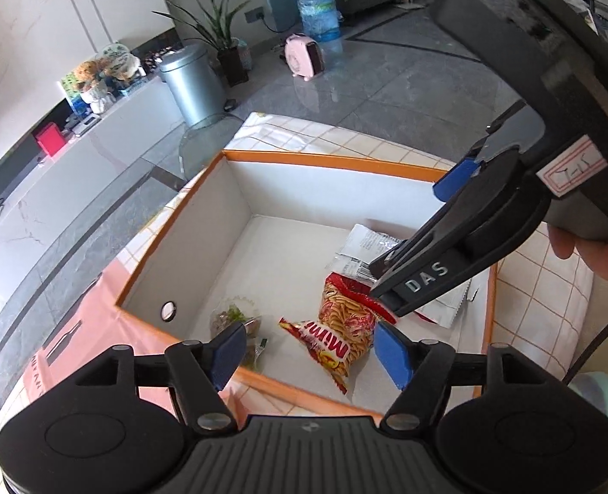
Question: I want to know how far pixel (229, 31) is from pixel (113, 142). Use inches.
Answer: 35.7 inches.

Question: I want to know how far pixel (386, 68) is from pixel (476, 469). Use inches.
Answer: 72.2 inches.

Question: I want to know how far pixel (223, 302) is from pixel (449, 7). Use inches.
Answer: 13.4 inches.

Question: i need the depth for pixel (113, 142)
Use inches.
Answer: 51.8 inches.

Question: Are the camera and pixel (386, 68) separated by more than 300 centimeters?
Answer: No.

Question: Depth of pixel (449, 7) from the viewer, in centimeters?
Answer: 6.9 centimeters.

